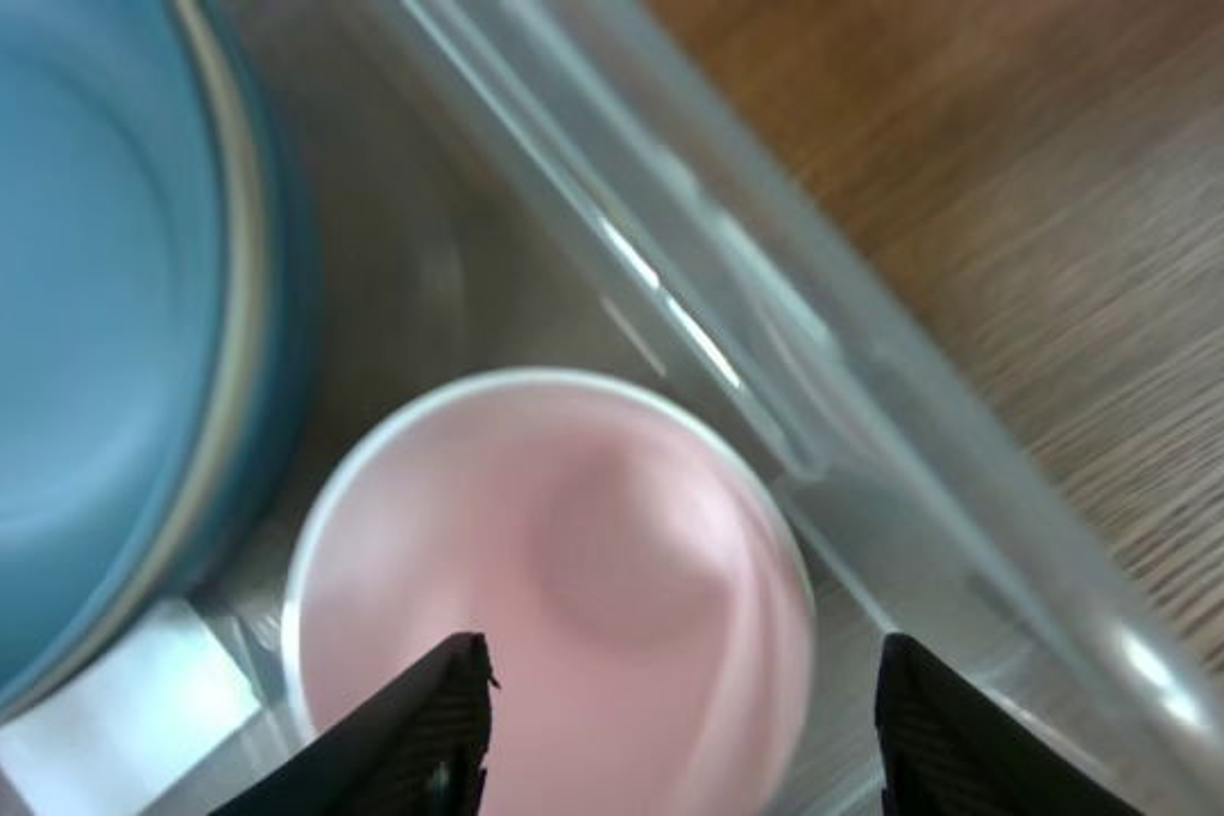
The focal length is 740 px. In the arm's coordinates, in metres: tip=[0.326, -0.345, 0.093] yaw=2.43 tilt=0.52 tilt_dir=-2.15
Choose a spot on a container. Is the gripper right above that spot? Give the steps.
Container: at (599, 230)
Going straight down, the gripper lands at: (709, 573)
Gap right in the picture ≈ -0.030 m
Gap up in the picture ≈ 0.087 m
Picture right, in the arm's axes = (cos(yaw), sin(yaw)) = (cos(2.43), sin(2.43)) = (-0.757, 0.653)
Picture up, in the arm's axes = (-sin(yaw), cos(yaw)) = (-0.653, -0.757)
Move = gap right · picture right + gap up · picture up = -0.030 · (-0.757, 0.653) + 0.087 · (-0.653, -0.757) = (-0.034, -0.085) m
New position = tip + move = (0.326, -0.345) + (-0.034, -0.085) = (0.292, -0.430) m
Distance to move = √((-0.034)² + (-0.085)²) = 0.092 m
Lined up (within 0.02 m)? 0.092 ≥ 0.02, so no
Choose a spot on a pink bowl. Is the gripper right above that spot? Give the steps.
Pink bowl: at (542, 517)
Going straight down, the gripper lands at: (709, 573)
Gap right in the picture ≈ -0.037 m
Gap up in the picture ≈ 0.013 m
Picture right, in the arm's axes = (cos(yaw), sin(yaw)) = (cos(2.43), sin(2.43)) = (-0.757, 0.653)
Picture up, in the arm's axes = (-sin(yaw), cos(yaw)) = (-0.653, -0.757)
Move = gap right · picture right + gap up · picture up = -0.037 · (-0.757, 0.653) + 0.013 · (-0.653, -0.757) = (0.020, -0.034) m
New position = tip + move = (0.326, -0.345) + (0.020, -0.034) = (0.346, -0.379) m
Distance to move = √(0.020² + (-0.034)²) = 0.039 m
Lined up (within 0.02 m)? 0.039 ≥ 0.02, so no
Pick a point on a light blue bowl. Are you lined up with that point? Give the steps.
Light blue bowl: at (134, 302)
Going straight down, the gripper lands at: (709, 573)
Gap right in the picture ≈ -0.139 m
Gap up in the picture ≈ 0.063 m
Picture right, in the arm's axes = (cos(yaw), sin(yaw)) = (cos(2.43), sin(2.43)) = (-0.757, 0.653)
Picture up, in the arm's axes = (-sin(yaw), cos(yaw)) = (-0.653, -0.757)
Move = gap right · picture right + gap up · picture up = -0.139 · (-0.757, 0.653) + 0.063 · (-0.653, -0.757) = (0.064, -0.138) m
New position = tip + move = (0.326, -0.345) + (0.064, -0.138) = (0.390, -0.483) m
Distance to move = √(0.064² + (-0.138)²) = 0.152 m
Lined up (within 0.02 m)? 0.152 ≥ 0.02, so no
